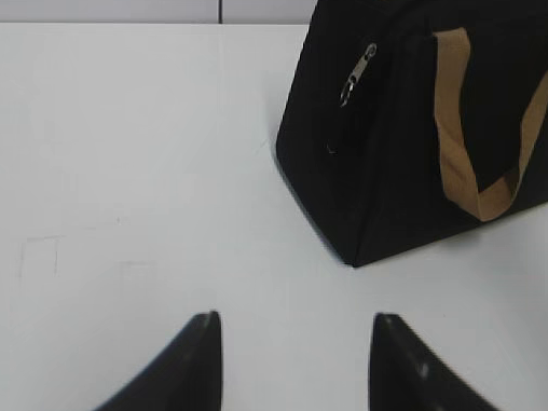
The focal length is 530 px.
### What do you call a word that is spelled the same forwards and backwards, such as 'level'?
A word that reads the same in both directions is called a palindrome.

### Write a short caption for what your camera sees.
A black fabric bag with a tan strap sits on a white surface in front of two dark gripper fingers.

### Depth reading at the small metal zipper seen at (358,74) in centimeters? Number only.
34.5

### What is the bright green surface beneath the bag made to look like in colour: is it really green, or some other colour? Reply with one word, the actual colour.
White

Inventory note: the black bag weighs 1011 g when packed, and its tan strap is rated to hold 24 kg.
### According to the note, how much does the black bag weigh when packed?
1011 g

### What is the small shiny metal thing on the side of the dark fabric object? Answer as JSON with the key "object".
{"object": "zipper pull"}

